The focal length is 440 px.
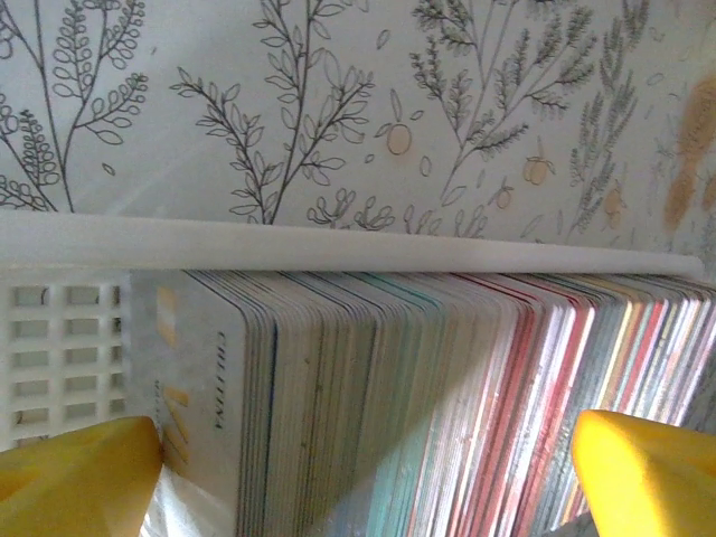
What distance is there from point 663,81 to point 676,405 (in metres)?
0.142

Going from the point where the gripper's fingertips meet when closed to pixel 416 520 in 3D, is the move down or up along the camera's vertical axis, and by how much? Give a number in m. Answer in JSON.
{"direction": "down", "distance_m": 0.021}

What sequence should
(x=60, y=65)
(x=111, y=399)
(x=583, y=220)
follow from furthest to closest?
(x=583, y=220) > (x=111, y=399) > (x=60, y=65)

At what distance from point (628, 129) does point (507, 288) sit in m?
0.140

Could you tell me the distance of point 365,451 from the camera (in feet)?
0.266

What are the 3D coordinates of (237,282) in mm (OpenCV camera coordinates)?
(-20, 2, 72)

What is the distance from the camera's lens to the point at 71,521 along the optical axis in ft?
0.219

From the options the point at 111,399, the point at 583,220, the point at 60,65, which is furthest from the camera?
the point at 583,220

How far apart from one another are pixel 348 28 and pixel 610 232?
6.51 inches

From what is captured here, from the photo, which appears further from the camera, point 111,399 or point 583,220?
point 583,220

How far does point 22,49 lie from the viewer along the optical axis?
3.22 inches

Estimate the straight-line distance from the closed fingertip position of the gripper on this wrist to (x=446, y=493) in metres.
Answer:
0.027

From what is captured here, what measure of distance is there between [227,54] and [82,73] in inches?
1.19

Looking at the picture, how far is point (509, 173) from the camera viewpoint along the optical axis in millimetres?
162

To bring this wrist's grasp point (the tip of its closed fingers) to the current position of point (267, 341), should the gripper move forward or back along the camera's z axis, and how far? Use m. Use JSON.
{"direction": "back", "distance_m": 0.030}

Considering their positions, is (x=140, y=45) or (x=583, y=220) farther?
(x=583, y=220)

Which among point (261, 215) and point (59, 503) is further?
point (261, 215)

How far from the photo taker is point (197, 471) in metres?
0.079

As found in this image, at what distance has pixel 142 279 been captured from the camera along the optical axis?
0.300 feet

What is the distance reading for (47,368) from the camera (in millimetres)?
98

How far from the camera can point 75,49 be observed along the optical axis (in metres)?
0.086

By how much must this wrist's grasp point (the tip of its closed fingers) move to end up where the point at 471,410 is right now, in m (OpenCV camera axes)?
(0.023, -0.004, 0.003)

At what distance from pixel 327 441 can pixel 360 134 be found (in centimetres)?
8.4

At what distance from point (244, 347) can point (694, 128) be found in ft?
0.862

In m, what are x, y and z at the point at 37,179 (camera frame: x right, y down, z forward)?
(-0.067, -0.018, 0.089)

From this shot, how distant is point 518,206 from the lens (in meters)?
0.170

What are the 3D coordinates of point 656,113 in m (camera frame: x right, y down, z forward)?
(0.137, -0.072, 0.201)
